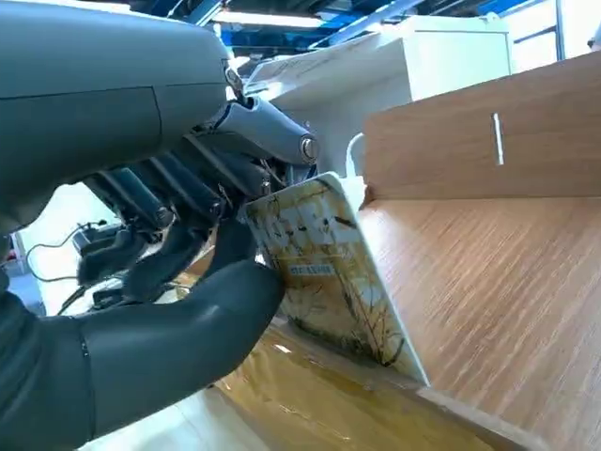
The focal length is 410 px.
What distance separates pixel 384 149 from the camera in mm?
293

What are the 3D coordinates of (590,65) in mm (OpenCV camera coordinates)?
(132, -73, 193)

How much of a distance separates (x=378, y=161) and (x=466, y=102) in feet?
0.250

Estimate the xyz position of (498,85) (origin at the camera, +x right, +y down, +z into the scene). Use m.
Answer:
(0.105, -0.074, 0.223)

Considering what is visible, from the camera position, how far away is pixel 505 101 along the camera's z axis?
22.3 centimetres

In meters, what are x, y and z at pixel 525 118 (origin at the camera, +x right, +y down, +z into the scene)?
(0.118, -0.056, 0.220)

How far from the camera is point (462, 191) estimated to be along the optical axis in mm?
262

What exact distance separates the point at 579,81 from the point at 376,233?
0.133 m

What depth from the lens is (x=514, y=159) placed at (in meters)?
0.232

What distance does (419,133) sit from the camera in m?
0.268

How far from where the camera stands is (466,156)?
0.823 feet

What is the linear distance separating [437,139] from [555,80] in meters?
0.070

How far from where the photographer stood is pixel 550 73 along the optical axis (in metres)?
0.204

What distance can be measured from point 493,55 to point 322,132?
0.357 meters

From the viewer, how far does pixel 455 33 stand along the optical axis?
502mm

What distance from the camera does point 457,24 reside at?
0.504m
